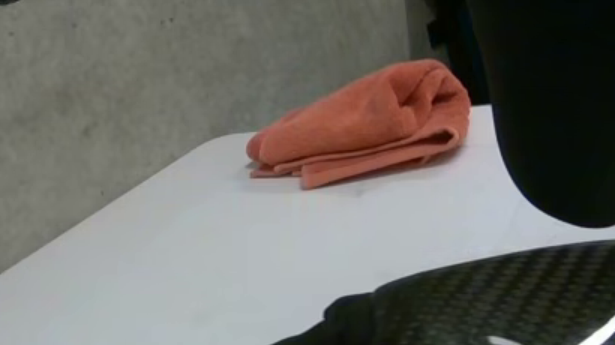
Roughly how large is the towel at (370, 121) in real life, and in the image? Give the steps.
Physical span ≈ 26.5 cm
Edge pixels: (248, 149), (468, 100)
Apparent span = √((468 − 248)² + (149 − 100)²) = 225 px
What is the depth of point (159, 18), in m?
0.937
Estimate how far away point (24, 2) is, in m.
0.754
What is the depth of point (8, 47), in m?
0.732
